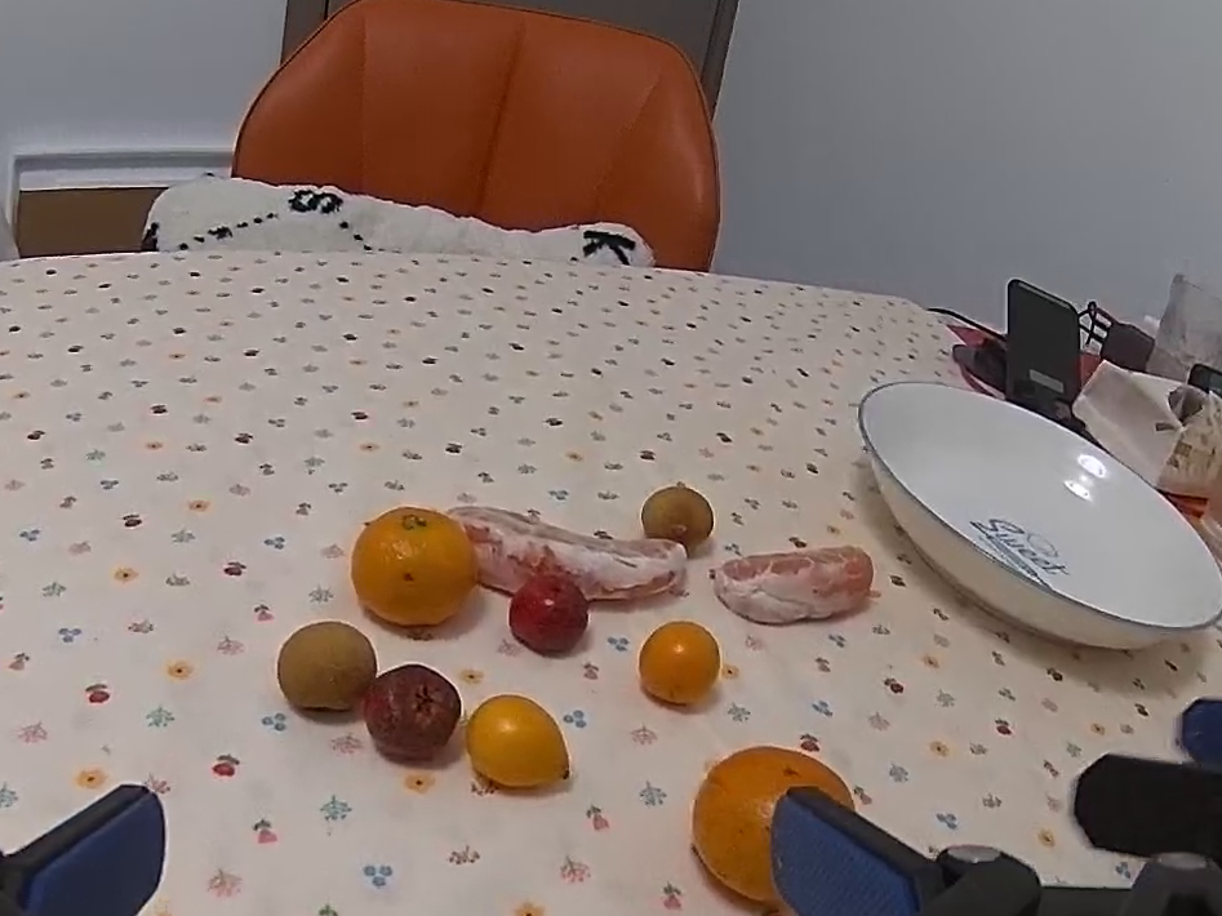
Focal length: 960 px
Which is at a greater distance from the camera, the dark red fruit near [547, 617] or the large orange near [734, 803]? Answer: the dark red fruit
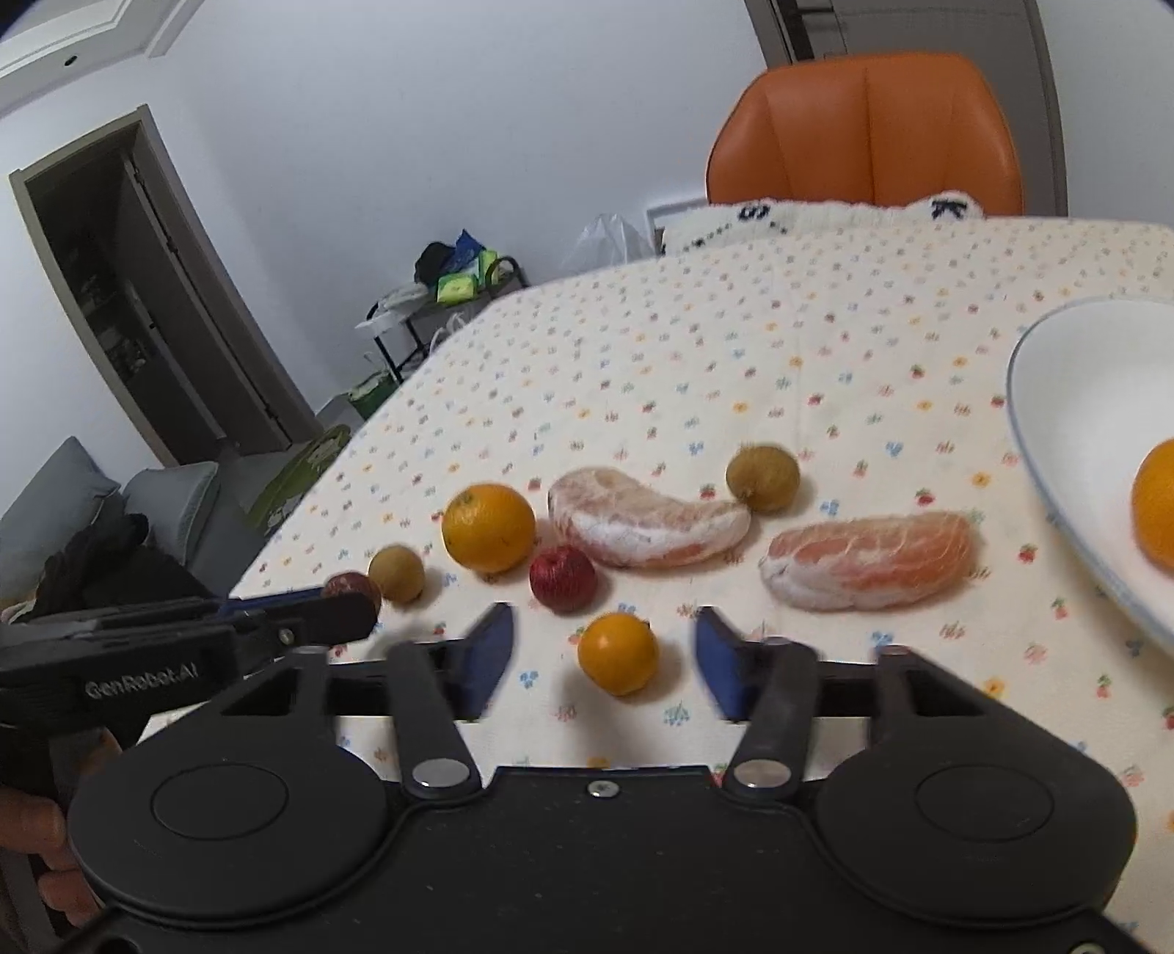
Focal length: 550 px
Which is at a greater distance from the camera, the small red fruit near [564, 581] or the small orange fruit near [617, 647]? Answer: the small red fruit
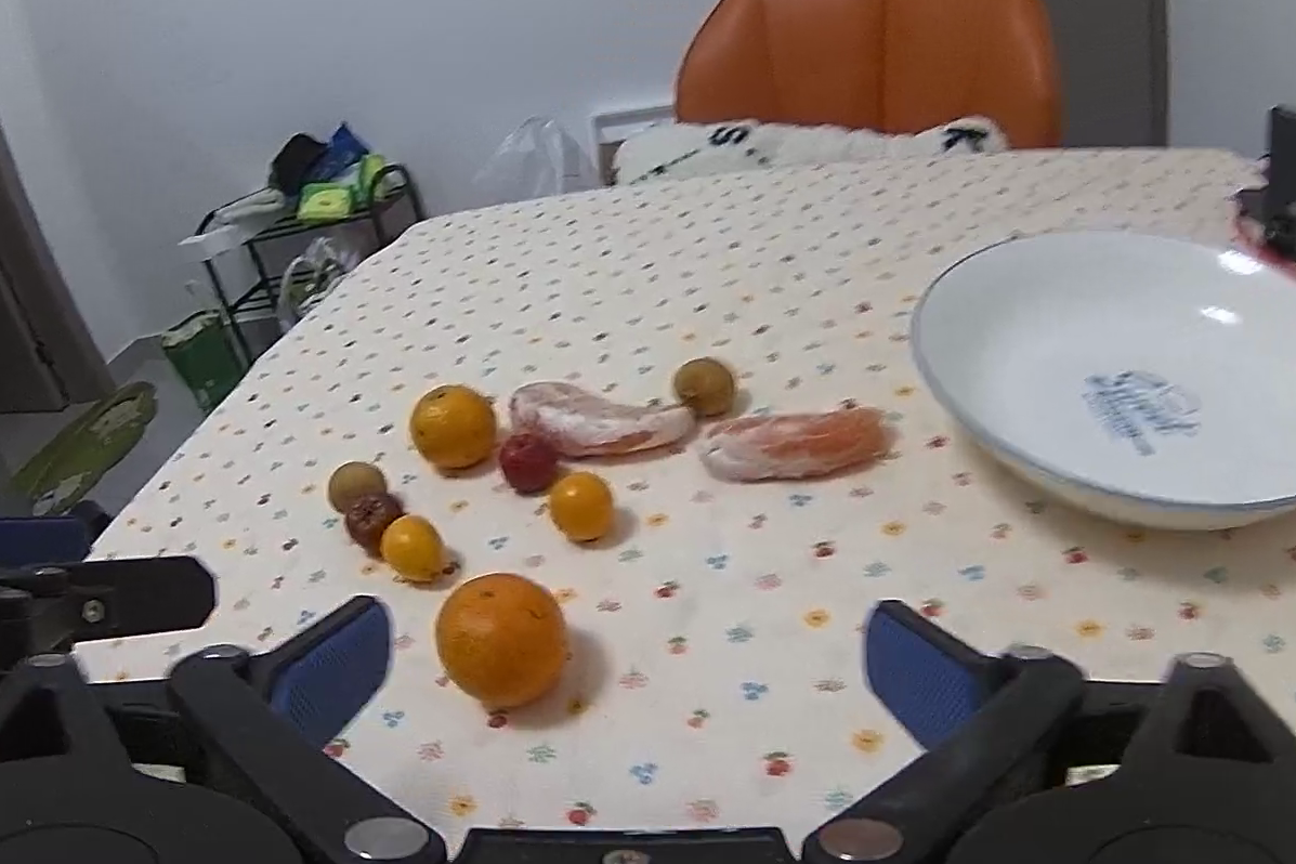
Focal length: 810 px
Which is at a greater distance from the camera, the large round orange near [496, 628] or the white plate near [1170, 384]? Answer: the white plate
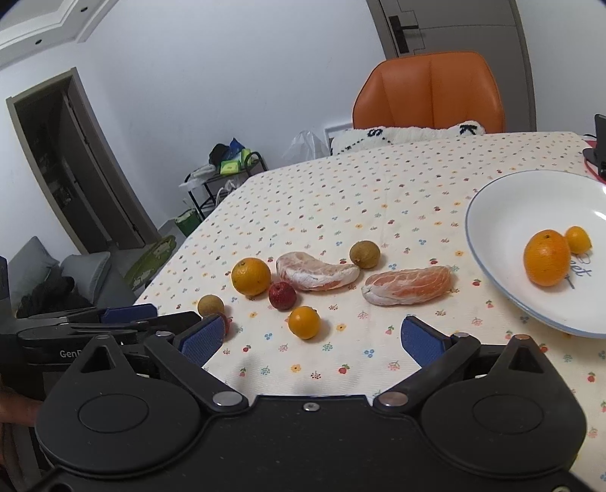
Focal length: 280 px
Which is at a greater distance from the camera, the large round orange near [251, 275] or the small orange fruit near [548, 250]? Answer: the large round orange
